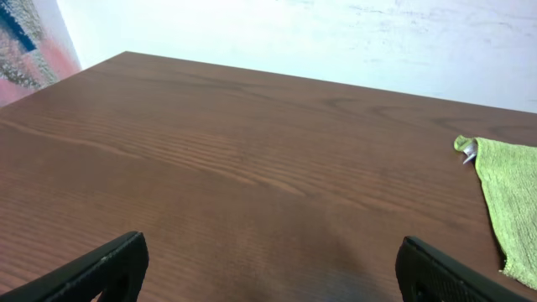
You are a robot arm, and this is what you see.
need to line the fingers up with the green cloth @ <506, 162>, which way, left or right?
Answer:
Right!
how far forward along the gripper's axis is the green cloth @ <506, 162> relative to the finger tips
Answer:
25.8 cm or so.
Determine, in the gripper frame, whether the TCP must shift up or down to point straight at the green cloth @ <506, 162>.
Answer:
Shift down.
